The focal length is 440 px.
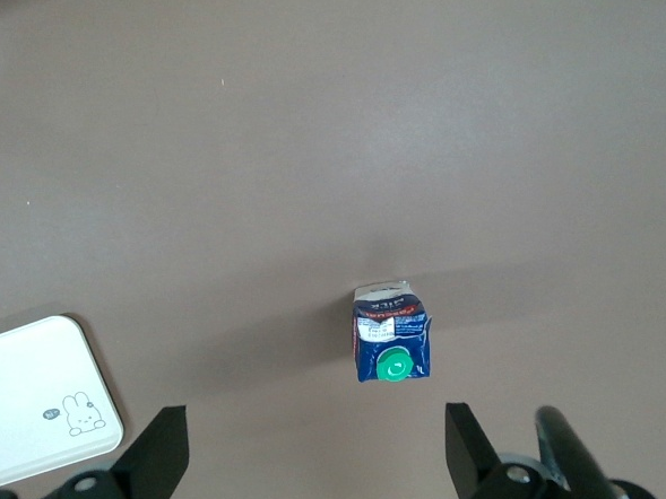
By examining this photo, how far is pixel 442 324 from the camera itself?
0.601m

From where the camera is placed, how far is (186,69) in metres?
0.579

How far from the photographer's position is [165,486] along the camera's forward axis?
0.133 metres

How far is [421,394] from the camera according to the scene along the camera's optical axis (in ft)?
2.030

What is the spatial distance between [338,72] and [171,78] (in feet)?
0.728

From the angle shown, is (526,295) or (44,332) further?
(44,332)

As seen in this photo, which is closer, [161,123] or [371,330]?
[371,330]

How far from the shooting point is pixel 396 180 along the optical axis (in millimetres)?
578

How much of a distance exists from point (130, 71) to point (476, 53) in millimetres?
452

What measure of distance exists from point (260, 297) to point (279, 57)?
0.322m

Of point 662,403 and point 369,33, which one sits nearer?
point 369,33

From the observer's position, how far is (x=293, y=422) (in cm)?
64.0

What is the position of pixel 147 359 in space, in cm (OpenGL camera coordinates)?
(-27.1, -16.1, -64.3)

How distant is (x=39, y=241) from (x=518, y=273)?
2.206 feet

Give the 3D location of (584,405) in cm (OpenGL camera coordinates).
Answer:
(35.5, -22.2, -60.3)

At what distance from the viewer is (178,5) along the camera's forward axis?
1.864 feet

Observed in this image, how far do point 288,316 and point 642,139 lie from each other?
1.710 ft

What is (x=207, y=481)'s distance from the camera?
0.665m

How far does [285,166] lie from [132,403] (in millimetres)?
420

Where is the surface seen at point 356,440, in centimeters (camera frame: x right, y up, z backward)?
(3.5, -28.1, -63.7)

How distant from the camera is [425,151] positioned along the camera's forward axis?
0.570 m

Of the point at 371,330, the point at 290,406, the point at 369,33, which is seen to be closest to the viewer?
the point at 371,330

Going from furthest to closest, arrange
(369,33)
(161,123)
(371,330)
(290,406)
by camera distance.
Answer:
1. (290,406)
2. (161,123)
3. (369,33)
4. (371,330)
